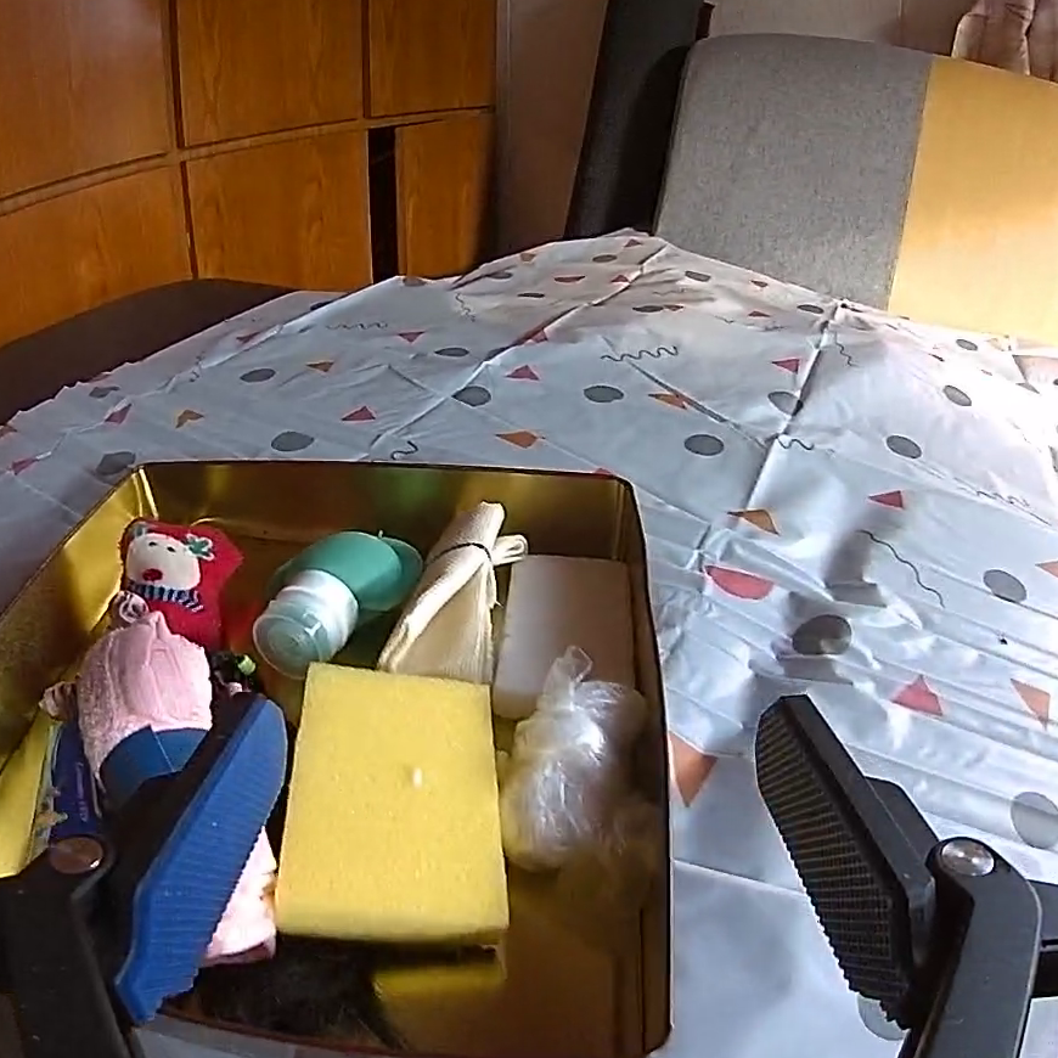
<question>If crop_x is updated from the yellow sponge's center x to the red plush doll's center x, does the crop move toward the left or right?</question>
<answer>left</answer>
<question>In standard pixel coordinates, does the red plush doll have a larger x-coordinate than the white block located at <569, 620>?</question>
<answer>no</answer>
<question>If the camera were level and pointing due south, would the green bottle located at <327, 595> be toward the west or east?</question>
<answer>east</answer>
